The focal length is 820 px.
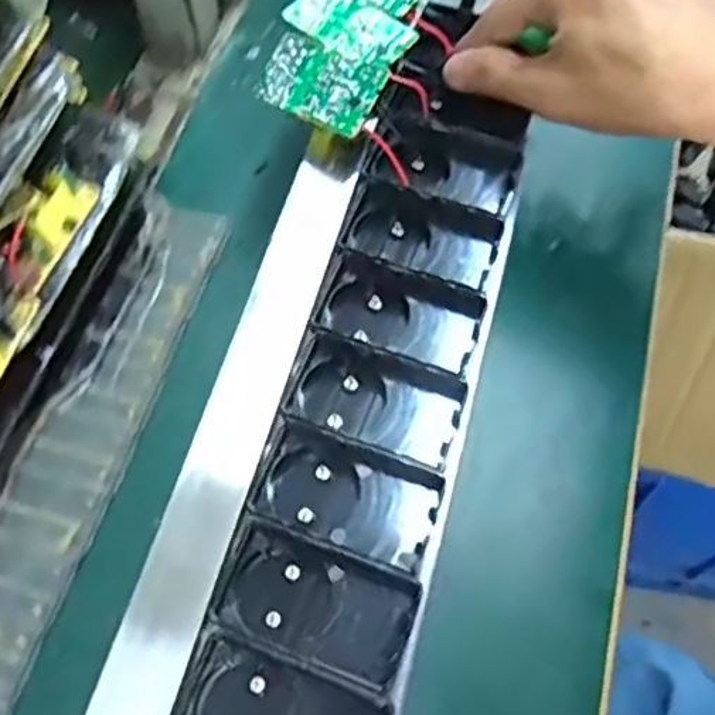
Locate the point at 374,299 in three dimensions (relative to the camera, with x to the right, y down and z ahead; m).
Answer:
(0.008, -0.027, 0.382)

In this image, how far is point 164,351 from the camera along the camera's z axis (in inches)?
16.73

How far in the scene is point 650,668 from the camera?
46.6 centimetres

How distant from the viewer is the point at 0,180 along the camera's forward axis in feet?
1.077

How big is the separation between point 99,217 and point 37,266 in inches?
1.72

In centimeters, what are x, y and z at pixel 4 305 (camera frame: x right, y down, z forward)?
(-15.2, -2.3, 35.0)

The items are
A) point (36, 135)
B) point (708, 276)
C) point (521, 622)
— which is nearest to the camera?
point (36, 135)

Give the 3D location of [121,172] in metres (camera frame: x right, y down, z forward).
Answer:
(-0.117, -0.092, 0.404)

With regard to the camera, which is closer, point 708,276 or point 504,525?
point 504,525

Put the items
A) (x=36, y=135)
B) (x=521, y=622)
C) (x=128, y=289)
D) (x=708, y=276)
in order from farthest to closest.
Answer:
(x=708, y=276), (x=128, y=289), (x=521, y=622), (x=36, y=135)

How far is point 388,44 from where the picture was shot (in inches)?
16.46

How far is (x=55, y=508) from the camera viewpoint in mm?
386

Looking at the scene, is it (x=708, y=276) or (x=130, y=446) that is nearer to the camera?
(x=130, y=446)

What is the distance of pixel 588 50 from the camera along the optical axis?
1.179 ft

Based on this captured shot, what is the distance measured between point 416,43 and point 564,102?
0.089 metres

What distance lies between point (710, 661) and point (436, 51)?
3.040 feet

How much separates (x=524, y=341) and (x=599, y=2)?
175mm

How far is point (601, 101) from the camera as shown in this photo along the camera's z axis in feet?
1.205

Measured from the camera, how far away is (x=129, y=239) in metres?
0.447

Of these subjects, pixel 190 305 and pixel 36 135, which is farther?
pixel 190 305

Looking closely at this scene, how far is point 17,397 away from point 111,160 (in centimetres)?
12.4

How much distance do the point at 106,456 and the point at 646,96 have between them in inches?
11.59

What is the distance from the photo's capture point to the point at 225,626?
12.01 inches
